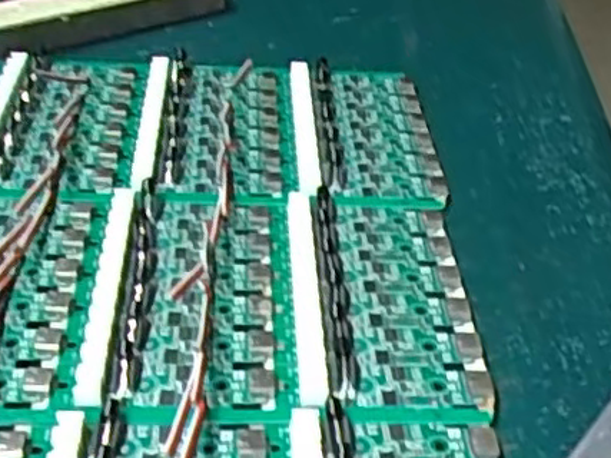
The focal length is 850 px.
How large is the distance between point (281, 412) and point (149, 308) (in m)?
0.057

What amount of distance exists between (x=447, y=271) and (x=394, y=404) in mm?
62

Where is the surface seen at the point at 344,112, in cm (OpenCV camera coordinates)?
(1.7, -5.1, 37.0)

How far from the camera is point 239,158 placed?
0.338 metres

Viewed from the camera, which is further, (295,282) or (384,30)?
(384,30)

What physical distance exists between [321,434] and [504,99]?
219 millimetres

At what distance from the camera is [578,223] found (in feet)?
1.059

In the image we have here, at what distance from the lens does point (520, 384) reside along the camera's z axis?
0.854ft

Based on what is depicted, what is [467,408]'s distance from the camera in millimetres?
245

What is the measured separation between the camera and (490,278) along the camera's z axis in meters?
0.298

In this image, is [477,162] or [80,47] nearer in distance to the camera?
[477,162]

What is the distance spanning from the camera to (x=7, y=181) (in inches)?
12.41

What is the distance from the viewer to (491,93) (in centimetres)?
39.9

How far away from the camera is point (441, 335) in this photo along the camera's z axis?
0.267 m

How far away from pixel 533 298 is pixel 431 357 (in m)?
0.051

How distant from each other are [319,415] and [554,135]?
0.195m

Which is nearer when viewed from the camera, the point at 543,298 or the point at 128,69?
the point at 543,298

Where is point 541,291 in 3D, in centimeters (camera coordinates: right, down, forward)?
(8.1, 2.1, 29.3)

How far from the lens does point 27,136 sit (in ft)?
1.107

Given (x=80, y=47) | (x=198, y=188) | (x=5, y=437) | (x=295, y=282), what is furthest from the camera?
(x=80, y=47)

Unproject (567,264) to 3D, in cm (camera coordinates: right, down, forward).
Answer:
(9.3, 1.2, 30.5)

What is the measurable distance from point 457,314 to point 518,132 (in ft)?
0.419

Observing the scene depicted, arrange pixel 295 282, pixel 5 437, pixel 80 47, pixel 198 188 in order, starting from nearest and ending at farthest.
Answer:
pixel 5 437
pixel 295 282
pixel 198 188
pixel 80 47
